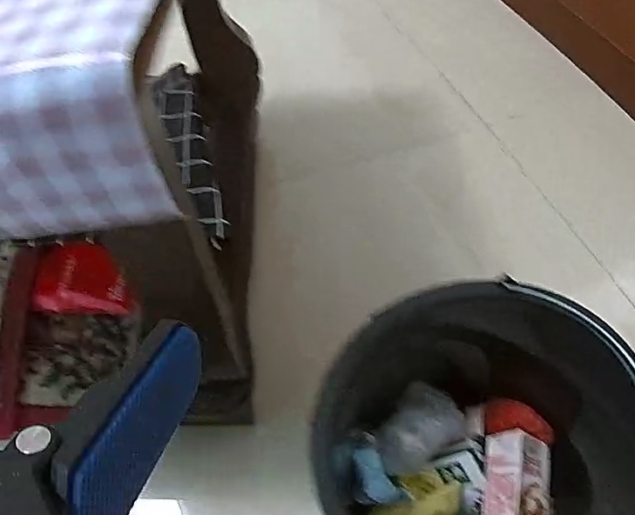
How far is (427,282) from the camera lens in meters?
0.668

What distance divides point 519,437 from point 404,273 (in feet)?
0.963

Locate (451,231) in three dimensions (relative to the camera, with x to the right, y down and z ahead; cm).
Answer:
(18.2, -3.4, 71.2)

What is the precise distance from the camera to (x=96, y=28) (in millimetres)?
227

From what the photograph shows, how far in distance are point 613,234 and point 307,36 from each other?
0.699 m

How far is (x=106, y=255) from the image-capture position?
0.571 metres

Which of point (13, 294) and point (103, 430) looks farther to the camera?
point (13, 294)

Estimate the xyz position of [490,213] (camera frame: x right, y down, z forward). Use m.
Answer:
(0.243, -0.060, 0.725)

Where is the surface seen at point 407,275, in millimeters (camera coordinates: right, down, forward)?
(113, 23, 676)

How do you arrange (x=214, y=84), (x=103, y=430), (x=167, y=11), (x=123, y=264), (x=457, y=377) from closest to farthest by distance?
(x=103, y=430), (x=167, y=11), (x=123, y=264), (x=457, y=377), (x=214, y=84)

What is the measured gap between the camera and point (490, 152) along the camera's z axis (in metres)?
0.796

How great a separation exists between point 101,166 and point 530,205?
631 mm

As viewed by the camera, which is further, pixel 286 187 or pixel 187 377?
pixel 286 187

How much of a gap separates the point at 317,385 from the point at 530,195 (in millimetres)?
417

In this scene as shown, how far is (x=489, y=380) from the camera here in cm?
47.6

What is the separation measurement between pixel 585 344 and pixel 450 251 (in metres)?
0.339

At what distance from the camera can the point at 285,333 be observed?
0.640 m

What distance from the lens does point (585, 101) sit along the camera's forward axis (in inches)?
33.84

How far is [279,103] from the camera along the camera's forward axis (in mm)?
891

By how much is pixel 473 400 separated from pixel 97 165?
0.408 m

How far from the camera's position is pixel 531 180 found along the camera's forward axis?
75.7cm

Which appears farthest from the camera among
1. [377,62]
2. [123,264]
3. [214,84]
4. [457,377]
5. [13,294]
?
[377,62]

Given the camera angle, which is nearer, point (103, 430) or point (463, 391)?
point (103, 430)
